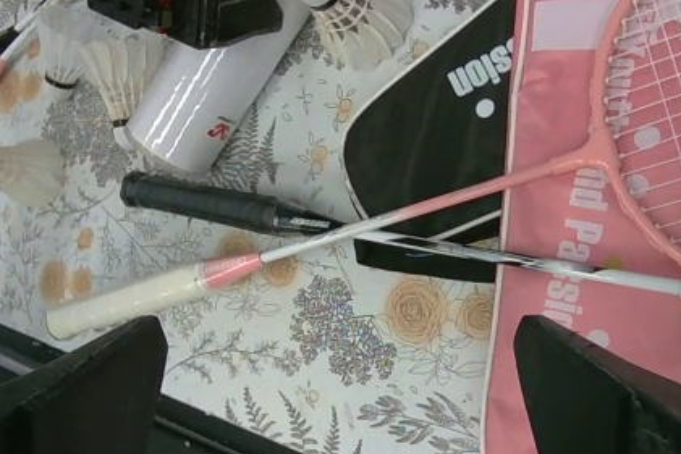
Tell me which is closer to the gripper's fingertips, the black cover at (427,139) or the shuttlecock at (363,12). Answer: the black cover
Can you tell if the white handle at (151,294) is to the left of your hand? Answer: yep
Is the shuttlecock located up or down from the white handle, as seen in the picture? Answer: up
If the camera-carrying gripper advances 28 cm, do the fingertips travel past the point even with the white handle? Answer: yep
